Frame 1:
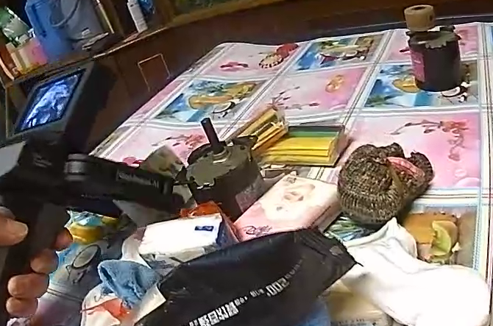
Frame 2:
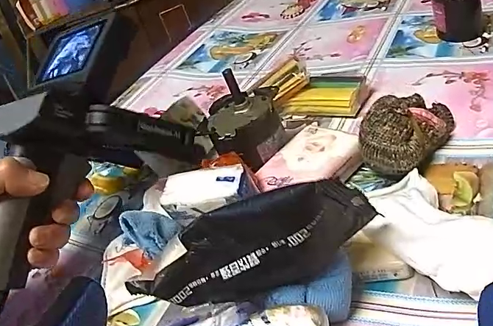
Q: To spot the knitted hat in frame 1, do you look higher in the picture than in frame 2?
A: no
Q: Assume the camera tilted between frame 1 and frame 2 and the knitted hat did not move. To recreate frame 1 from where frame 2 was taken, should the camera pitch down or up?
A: up
